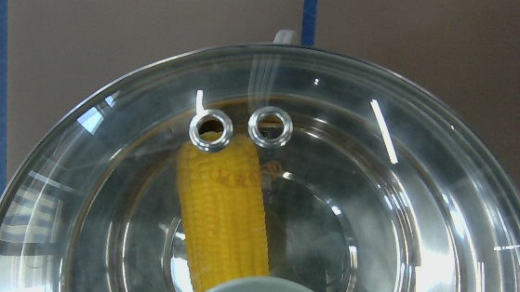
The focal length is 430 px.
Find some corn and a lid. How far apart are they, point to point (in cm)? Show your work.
Corn: pixel (219, 185), depth ≈ 24.2 cm
Lid: pixel (391, 209), depth ≈ 25.0 cm
Offset in the image plane ≈ 10.1 cm
Depth offset = 25.0 - 24.2 = 0.8 cm
Straight-line distance = sqrt(offset in the image plane^2 + depth offset^2) = sqrt(10.1^2 + 0.8^2) = 10.1 cm
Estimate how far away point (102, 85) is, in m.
0.34
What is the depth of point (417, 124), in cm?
20.2
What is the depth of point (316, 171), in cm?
26.8
